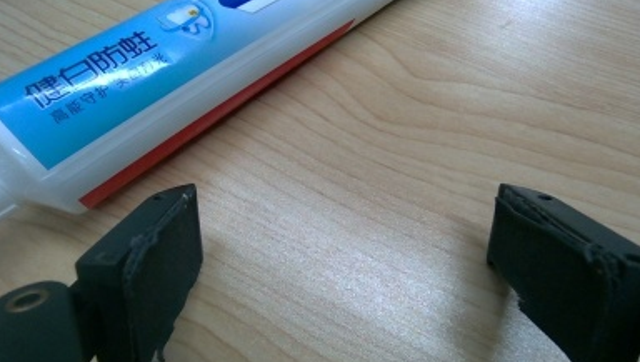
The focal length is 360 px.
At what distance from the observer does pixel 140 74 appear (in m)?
0.09

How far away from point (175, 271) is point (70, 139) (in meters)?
0.04

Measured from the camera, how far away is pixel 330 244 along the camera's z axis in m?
0.11

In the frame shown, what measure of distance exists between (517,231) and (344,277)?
0.05 meters

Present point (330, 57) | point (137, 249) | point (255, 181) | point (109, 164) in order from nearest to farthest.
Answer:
point (137, 249), point (109, 164), point (255, 181), point (330, 57)

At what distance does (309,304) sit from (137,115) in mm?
68

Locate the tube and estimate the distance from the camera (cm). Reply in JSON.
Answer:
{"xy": [160, 75], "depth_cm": 9.6}

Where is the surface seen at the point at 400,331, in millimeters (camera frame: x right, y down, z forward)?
(21, 39, 95)

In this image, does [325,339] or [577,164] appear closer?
[325,339]

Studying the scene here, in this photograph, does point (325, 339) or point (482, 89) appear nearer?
point (325, 339)

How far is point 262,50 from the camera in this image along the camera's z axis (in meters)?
0.11

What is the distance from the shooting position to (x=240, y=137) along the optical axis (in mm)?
124

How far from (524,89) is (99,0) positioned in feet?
0.59

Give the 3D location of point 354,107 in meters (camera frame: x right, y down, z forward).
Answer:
(0.012, -0.026, 0.130)

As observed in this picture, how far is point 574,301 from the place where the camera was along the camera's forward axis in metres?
0.06

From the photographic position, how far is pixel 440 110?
0.13 metres

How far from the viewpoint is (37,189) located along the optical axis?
8.4cm

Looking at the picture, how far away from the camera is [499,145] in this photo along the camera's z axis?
122 millimetres
